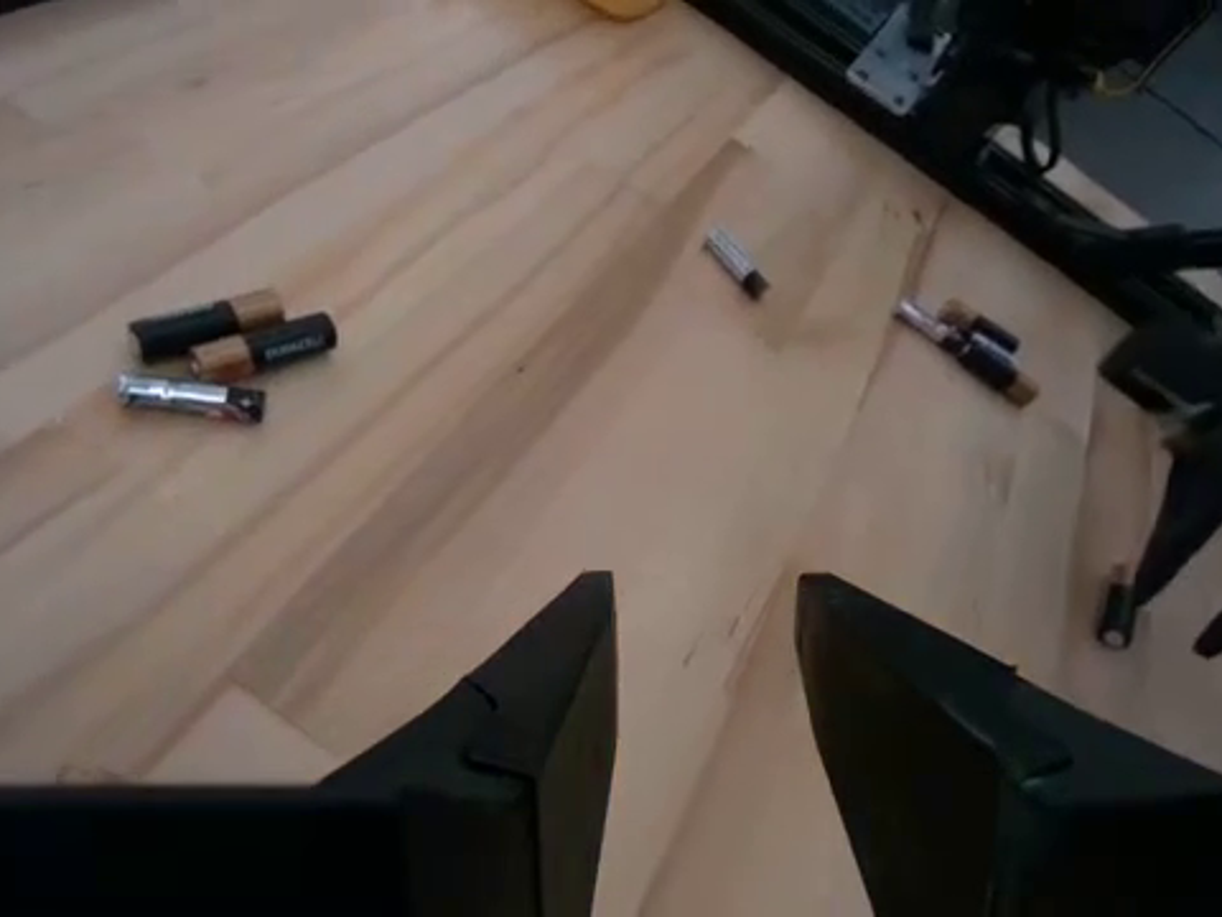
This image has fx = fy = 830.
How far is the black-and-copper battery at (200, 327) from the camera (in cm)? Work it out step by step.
True size: about 4.7 cm
Edge pixels: (135, 343), (281, 308)
Size in the image = sqrt((281 - 135)^2 + (343 - 308)^2) = 150 px
Distance from the camera = focal length * true size / size in the image = 830 * 4.7 / 150 = 26.0 cm
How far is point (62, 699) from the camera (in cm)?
21.3
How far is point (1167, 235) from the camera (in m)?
0.553
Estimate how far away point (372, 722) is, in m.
0.241
